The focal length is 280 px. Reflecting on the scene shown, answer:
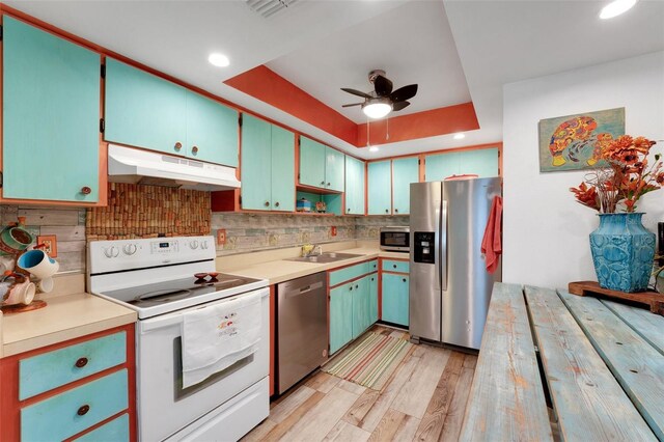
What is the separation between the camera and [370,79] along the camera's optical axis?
238 cm

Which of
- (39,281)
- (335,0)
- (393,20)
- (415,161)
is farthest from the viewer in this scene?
(415,161)

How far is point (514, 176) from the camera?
6.26 feet

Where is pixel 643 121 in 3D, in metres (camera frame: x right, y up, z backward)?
(1.70, 0.54, -1.55)

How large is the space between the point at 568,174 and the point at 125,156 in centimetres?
260

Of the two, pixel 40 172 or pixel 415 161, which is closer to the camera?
pixel 40 172

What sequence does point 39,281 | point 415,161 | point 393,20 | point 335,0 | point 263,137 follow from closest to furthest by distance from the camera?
point 335,0 < point 39,281 < point 393,20 < point 263,137 < point 415,161

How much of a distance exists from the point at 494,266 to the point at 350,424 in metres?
1.81

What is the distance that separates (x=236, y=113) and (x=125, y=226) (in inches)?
43.6

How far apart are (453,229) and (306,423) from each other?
6.89 ft

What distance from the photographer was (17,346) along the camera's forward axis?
3.28 feet

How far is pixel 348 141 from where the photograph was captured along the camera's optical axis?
3295mm

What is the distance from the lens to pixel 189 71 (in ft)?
5.74

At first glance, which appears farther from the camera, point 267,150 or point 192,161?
point 267,150

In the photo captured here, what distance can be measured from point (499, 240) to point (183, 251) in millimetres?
2632

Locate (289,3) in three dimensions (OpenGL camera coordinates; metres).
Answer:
(-0.18, 0.94, -1.23)

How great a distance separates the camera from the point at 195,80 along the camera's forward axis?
73.2 inches

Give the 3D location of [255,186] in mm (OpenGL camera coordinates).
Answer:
(-628, 286, -2344)

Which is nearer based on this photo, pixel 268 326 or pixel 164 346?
pixel 164 346

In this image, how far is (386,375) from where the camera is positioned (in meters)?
2.46

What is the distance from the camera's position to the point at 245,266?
258cm

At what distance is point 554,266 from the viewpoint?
1774 mm

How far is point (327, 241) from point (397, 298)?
115 centimetres
